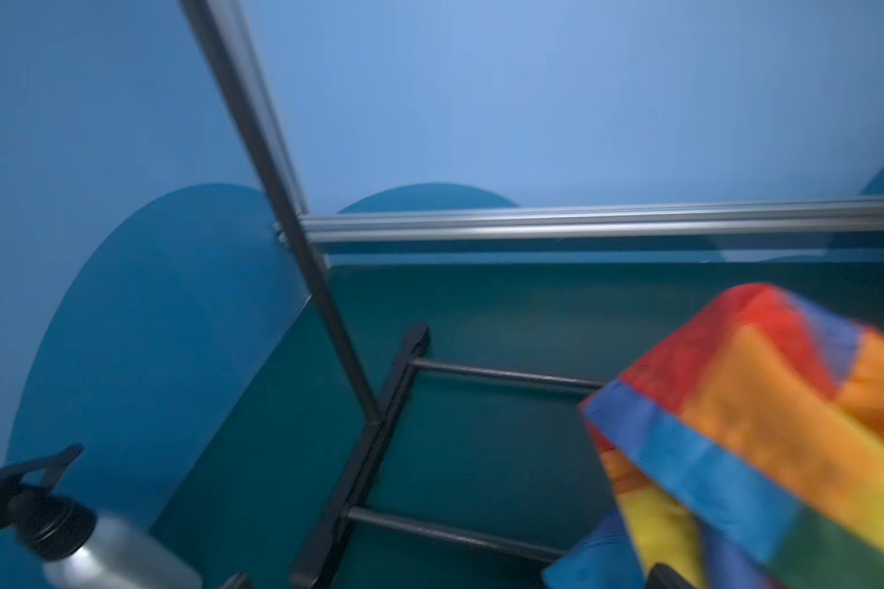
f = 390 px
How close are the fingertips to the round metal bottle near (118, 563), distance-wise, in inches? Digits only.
11.2
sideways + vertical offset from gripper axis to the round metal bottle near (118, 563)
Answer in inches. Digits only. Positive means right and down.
[-8.6, 5.7]
